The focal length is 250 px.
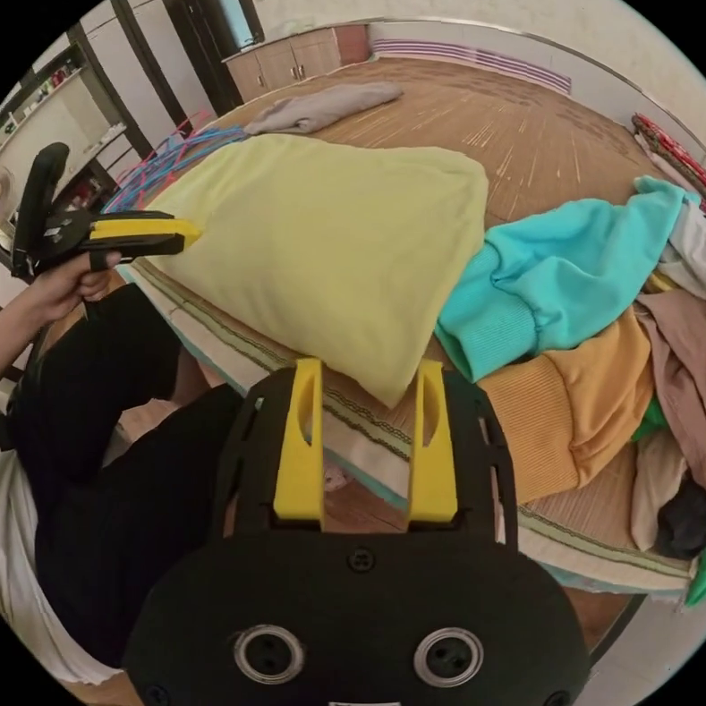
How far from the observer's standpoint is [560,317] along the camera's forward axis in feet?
0.531

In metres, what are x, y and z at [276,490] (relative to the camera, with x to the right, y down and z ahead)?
(-0.022, 0.039, 0.063)

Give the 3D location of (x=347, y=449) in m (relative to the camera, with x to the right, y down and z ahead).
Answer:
(-0.004, 0.074, 0.185)

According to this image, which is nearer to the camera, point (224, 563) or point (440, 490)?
point (224, 563)

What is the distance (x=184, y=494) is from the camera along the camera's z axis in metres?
0.176

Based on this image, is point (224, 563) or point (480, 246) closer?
point (224, 563)

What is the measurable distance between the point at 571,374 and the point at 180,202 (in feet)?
1.791

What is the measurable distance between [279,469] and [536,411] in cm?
17.4

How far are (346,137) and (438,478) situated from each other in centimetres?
56.9

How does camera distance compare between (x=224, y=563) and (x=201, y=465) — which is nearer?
(x=224, y=563)

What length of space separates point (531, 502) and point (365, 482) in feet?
0.452

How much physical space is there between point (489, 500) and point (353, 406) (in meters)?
0.140

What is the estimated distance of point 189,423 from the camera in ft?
0.719

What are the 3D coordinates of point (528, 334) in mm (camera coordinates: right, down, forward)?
(141, -17, 173)

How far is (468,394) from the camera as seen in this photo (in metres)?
0.091

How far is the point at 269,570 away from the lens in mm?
40

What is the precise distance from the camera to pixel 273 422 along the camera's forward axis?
0.270 feet

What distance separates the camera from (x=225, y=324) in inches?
9.36

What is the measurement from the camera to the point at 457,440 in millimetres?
75

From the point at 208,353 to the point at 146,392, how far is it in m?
0.374

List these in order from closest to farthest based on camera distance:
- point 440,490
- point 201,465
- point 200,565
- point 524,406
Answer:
point 200,565 → point 440,490 → point 524,406 → point 201,465

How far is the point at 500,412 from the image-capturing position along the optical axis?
15.9 centimetres

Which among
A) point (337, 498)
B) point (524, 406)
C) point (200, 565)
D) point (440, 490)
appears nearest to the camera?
point (200, 565)
